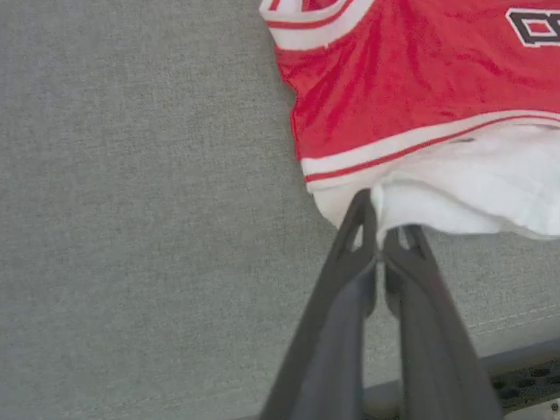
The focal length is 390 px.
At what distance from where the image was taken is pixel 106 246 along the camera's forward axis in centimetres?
21.5

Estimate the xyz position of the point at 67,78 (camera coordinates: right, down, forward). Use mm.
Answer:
(-110, -70, 222)

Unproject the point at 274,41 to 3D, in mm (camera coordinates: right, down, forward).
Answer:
(-4, -93, 212)

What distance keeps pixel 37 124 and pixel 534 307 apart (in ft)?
0.949

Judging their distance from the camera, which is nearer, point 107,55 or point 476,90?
point 476,90

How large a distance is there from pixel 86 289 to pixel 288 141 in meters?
0.123

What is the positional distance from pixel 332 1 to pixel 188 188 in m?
0.131

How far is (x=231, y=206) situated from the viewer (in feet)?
0.691

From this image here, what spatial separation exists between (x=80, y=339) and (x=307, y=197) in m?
0.130

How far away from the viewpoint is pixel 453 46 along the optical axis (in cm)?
19.8

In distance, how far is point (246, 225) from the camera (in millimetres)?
210

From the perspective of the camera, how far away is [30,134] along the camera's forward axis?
222 millimetres

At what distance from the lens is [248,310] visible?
21.0 cm

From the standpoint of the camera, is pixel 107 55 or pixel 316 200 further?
pixel 107 55

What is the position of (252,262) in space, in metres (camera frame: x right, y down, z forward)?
(-0.013, 0.026, 0.210)

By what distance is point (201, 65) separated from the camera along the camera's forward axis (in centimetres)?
21.6

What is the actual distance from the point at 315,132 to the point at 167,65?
88 mm

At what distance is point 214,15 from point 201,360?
18.3 centimetres

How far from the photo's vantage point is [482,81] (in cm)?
19.8

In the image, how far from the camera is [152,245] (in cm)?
21.3
